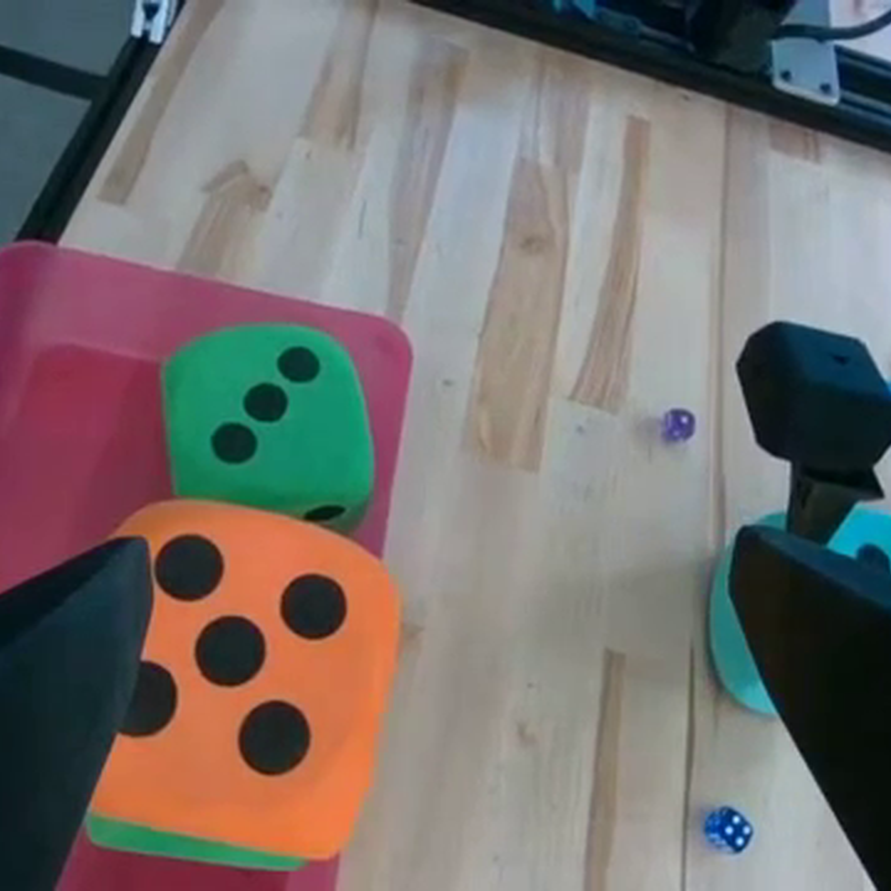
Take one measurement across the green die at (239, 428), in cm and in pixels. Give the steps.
Physical size ≈ 7.7 cm
Edges: (167, 428), (367, 428)
Size in pixels = 367 - 167 = 200 px
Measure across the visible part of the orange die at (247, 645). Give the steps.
Physical size ≈ 7.7 cm
Edges: (216, 839), (269, 517)
Size in pixels = sqrt((269 - 216)^2 + (839 - 517)^2) = 326 px
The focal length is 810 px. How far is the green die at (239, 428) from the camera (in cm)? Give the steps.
Depth = focal length * physical size / size in pixels = 810 * 7.7 / 200 = 31.2 cm
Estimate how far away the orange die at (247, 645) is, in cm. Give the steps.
Depth = focal length * physical size / size in pixels = 810 * 7.7 / 326 = 19.1 cm
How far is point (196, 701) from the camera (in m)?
0.190
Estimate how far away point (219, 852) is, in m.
0.190
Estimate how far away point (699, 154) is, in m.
0.540
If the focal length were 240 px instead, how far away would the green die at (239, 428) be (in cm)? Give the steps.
Depth = focal length * physical size / size in pixels = 240 * 7.7 / 200 = 9.2 cm
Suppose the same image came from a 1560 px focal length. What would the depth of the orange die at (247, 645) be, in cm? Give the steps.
Depth = focal length * physical size / size in pixels = 1560 * 7.7 / 326 = 36.8 cm
